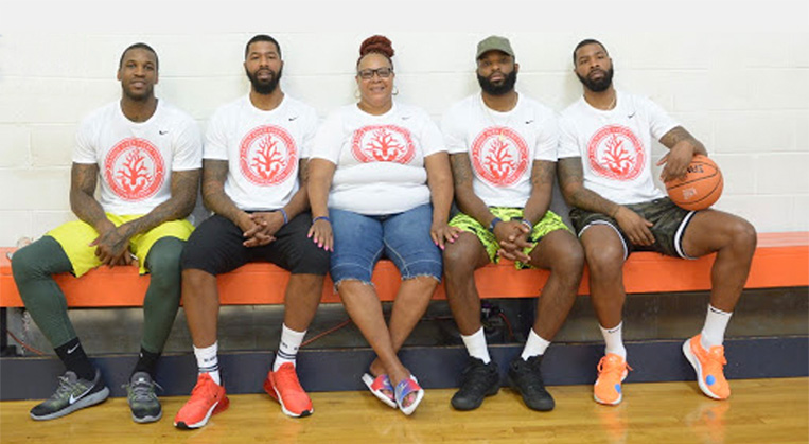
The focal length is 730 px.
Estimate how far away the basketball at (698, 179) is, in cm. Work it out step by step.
Edges: (676, 205), (718, 166)
True size ≈ 22.2 cm
Apparent size = √((718 − 676)² + (205 − 166)²) = 57 px
Distance = focal length × true size ÷ apparent size = 730 × 22.2 ÷ 57 = 284.3 cm
